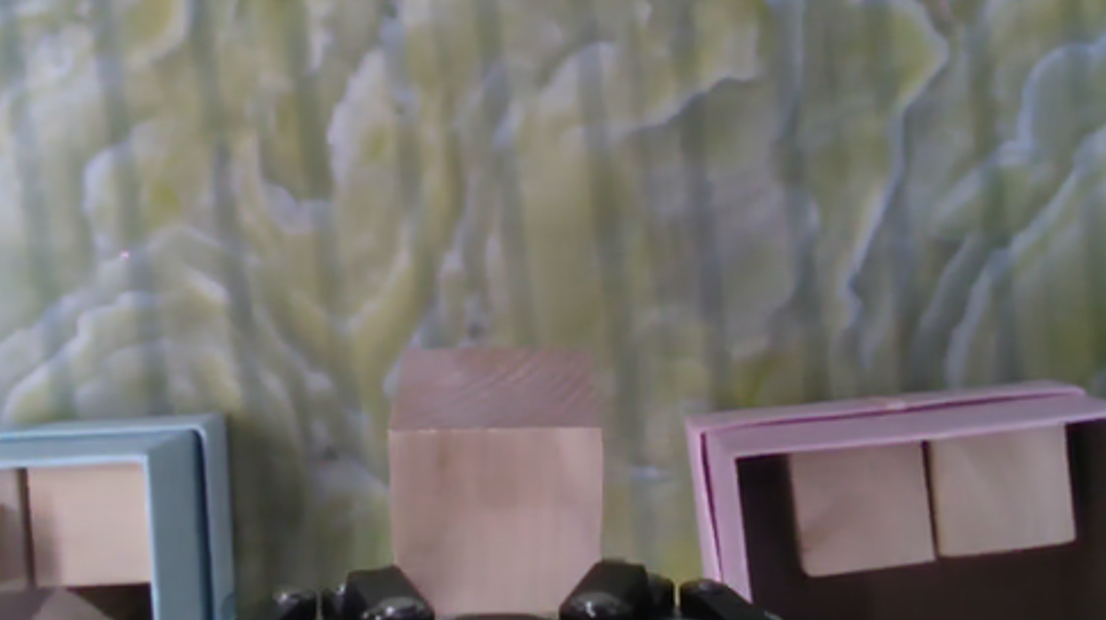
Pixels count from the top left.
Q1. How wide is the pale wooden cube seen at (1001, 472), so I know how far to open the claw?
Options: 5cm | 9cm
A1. 5cm

